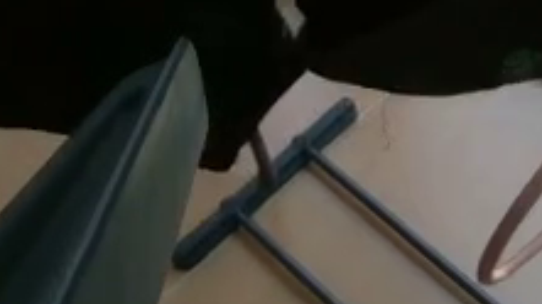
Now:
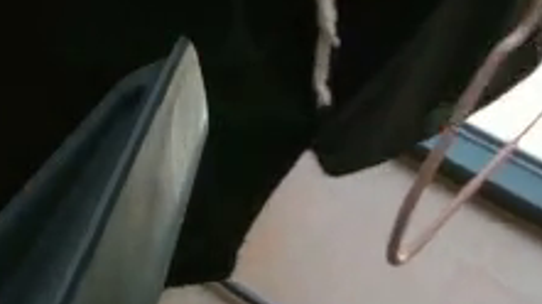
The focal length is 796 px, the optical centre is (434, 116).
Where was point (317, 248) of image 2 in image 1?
[439, 156]
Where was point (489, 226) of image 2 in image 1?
out of view
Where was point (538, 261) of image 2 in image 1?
out of view
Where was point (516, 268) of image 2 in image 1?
out of view
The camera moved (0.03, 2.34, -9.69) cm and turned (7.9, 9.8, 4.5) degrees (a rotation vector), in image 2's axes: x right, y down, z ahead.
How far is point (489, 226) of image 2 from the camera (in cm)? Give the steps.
Match in image 1: out of view, so can't triangulate
Estimated depth ≈ 142.5 cm
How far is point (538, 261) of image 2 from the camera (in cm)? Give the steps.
Match in image 1: out of view, so can't triangulate
Estimated depth ≈ 139.0 cm
